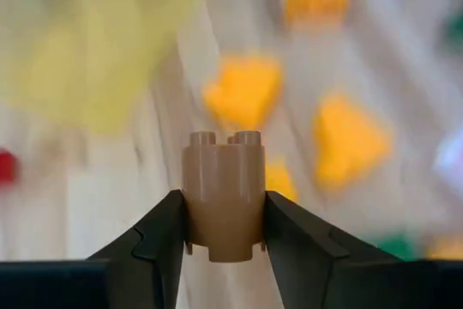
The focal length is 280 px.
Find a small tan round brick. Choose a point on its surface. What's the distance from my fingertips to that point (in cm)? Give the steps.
Where the fingertips would meet: pixel (226, 205), depth ≈ 11.0 cm
Small tan round brick: pixel (223, 192), depth ≈ 9.2 cm
Forward = object depth − fingertip depth = 9.2 − 11.0 = -1.8 cm
Right of the fingertips ≈ -0.3 cm
Down from the fingertips ≈ -0.7 cm
Distance = √(forward² + right² + down²) = √((-1.8)² + (-0.3)² + (-0.7)²) = 2.0 cm
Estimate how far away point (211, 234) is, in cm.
9.4
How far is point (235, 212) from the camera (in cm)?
9.3
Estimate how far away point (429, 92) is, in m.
0.263
